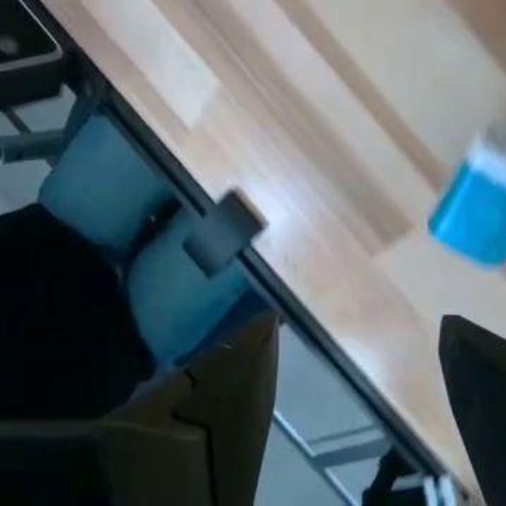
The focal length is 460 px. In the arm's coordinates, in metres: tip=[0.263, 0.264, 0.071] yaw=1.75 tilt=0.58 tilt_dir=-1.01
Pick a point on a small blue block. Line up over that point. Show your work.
Small blue block: pixel (495, 211)
Where the gripper would land: (430, 243)
Gap right in the picture ≈ 0.017 m
Gap up in the picture ≈ 0.015 m
Picture right, in the arm's axes = (cos(yaw), sin(yaw)) = (cos(1.75), sin(1.75)) = (-0.178, 0.984)
Picture up, in the arm's axes = (-sin(yaw), cos(yaw)) = (-0.984, -0.178)
Move = gap right · picture right + gap up · picture up = 0.017 · (-0.178, 0.984) + 0.015 · (-0.984, -0.178) = (-0.018, 0.014) m
Target = tip + move = (0.263, 0.264) + (-0.018, 0.014) = (0.245, 0.278) m
Length of the move = √((-0.018)² + 0.014²) = 0.023 m
Already lined up (within 0.02 m)? 0.023 ≥ 0.02, so no
